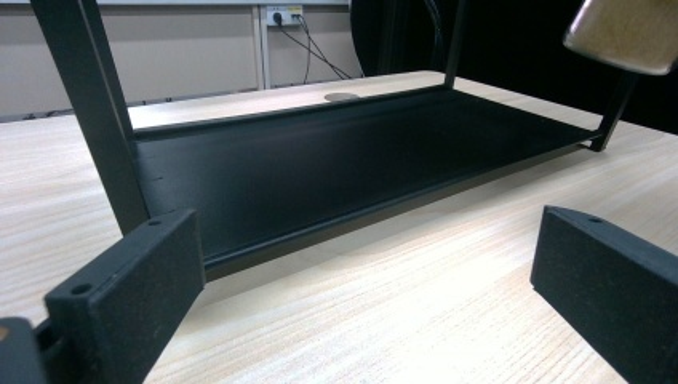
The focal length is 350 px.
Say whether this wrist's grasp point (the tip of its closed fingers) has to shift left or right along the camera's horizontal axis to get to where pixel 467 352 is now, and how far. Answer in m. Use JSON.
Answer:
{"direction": "right", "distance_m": 0.039}

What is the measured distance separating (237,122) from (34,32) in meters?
1.40

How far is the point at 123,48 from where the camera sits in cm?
132.0

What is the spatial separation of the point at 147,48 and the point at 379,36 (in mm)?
1025

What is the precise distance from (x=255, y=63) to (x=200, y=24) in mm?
269

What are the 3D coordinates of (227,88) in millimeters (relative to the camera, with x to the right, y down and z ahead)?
(-502, -471, 1571)

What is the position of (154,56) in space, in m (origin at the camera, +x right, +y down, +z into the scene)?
(-0.736, -0.543, 1.378)

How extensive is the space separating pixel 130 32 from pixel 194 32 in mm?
230

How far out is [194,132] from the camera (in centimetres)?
27.6

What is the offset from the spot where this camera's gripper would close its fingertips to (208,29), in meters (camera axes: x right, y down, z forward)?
(-0.548, -0.684, 1.318)

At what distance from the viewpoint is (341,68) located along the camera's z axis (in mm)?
1851

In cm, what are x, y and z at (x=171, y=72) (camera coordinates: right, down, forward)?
(-69.1, -49.7, 143.2)

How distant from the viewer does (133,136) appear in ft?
0.85

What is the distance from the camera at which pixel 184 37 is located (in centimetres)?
140.0

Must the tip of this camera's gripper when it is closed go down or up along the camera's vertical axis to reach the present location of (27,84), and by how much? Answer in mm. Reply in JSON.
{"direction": "up", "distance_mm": 396}

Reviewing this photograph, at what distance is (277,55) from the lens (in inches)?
64.22

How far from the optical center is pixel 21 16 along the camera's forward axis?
1155mm

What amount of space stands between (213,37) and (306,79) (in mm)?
484

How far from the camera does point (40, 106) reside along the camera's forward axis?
4.186 feet

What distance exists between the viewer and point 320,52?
1751 millimetres

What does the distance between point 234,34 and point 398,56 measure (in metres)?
0.75

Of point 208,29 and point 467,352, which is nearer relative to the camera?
point 467,352
